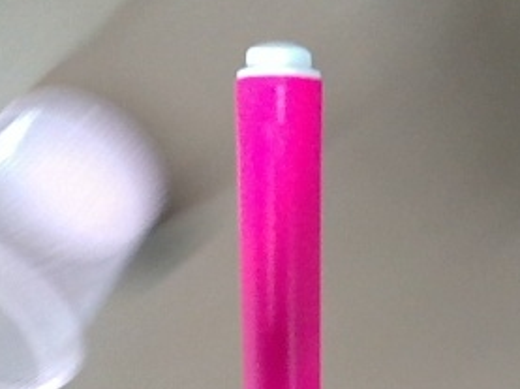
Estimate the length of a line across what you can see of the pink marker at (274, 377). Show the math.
Real span: about 1.4 cm
Edge pixels: (244, 377), (320, 377)
Span in pixels = 320 - 244 = 76 px
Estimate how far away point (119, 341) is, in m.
0.414
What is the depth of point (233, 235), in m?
0.340
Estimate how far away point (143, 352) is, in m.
0.416
